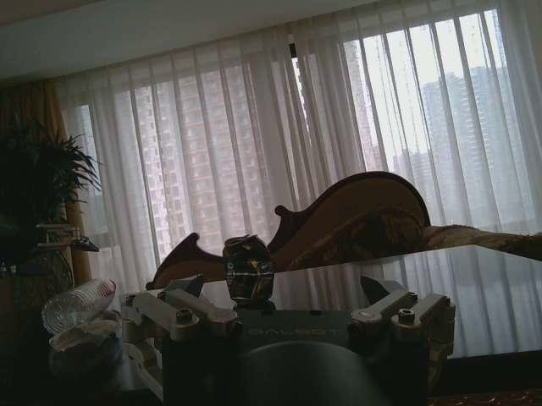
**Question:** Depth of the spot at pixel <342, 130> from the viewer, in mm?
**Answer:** 2534

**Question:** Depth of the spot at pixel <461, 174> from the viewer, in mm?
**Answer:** 2396

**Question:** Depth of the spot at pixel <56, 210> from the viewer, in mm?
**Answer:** 2079

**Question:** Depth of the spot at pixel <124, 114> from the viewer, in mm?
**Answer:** 2722

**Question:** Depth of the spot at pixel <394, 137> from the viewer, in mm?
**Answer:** 2481

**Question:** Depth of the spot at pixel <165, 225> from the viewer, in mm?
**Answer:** 2651

